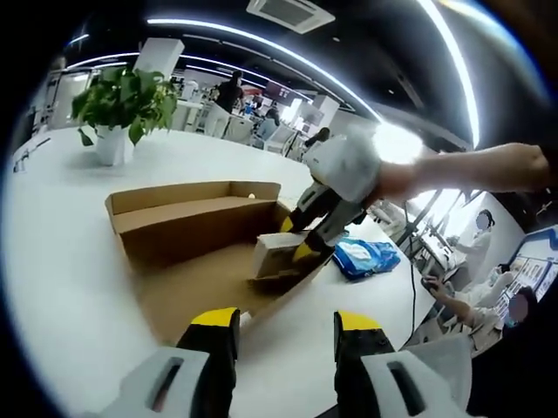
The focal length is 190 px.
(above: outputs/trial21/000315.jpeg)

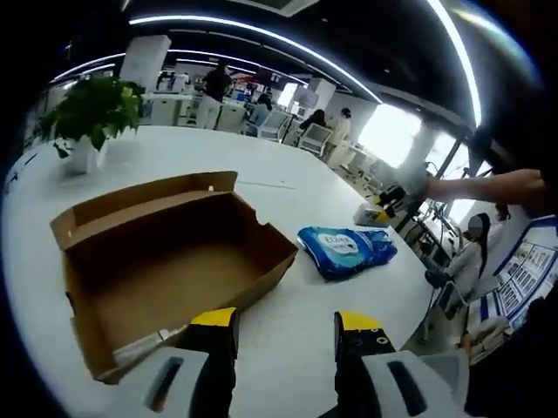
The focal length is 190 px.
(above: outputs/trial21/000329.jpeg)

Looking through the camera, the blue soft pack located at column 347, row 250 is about 15 inches away.
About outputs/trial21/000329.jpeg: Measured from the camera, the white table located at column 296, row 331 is 10 inches away.
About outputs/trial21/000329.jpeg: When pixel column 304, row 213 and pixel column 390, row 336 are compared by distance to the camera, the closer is pixel column 390, row 336.
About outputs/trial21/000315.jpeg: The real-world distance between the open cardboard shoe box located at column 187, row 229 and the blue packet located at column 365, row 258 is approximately 16 inches.
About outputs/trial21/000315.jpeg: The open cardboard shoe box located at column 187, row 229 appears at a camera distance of 9 inches.
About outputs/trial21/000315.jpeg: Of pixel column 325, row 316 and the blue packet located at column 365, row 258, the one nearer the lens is pixel column 325, row 316.
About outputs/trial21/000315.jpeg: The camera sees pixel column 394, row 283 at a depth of 19 inches.
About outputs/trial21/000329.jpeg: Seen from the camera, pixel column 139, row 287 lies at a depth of 7 inches.
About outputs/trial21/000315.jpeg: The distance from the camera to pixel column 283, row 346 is 9 inches.
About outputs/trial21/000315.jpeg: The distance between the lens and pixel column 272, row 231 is 15 inches.
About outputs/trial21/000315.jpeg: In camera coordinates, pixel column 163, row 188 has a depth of 12 inches.
